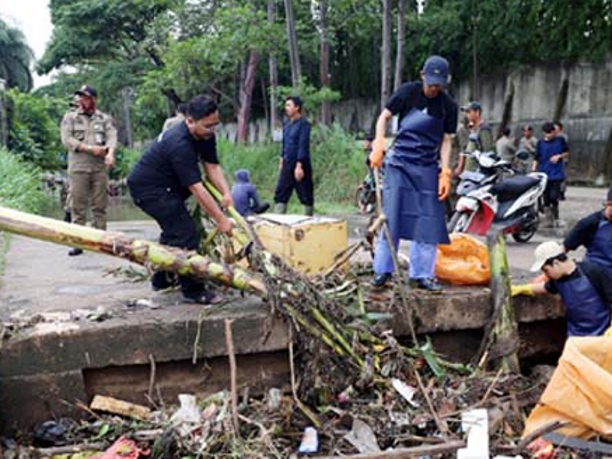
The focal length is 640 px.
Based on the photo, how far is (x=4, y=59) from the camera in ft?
123

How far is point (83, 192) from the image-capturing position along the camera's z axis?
605 cm

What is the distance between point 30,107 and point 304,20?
26.1ft

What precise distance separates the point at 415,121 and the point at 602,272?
1.52 metres

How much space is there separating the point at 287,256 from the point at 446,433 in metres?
1.45

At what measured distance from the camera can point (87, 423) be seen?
340cm

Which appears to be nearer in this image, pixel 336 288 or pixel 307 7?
pixel 336 288

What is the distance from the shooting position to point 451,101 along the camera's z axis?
4.15 m

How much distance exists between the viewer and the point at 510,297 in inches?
159

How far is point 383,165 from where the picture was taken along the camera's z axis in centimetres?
447

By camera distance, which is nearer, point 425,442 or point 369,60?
point 425,442

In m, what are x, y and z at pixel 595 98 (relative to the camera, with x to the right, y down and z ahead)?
(6.84, -3.10, 14.61)

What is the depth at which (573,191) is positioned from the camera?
13.8m

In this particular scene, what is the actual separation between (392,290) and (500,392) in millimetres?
894

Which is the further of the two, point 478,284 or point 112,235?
point 478,284

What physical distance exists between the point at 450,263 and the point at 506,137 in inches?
224

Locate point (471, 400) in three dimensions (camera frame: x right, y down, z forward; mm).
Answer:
(960, 997, 3635)

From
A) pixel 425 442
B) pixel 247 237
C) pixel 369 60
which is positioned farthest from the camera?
pixel 369 60

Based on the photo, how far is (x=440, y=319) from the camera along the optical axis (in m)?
4.00

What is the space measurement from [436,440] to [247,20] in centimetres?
1222

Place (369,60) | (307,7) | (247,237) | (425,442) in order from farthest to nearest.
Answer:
(369,60) → (307,7) → (247,237) → (425,442)

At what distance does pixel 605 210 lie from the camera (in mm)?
4116

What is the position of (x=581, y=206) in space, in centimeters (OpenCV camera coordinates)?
(480, -40, 1078)
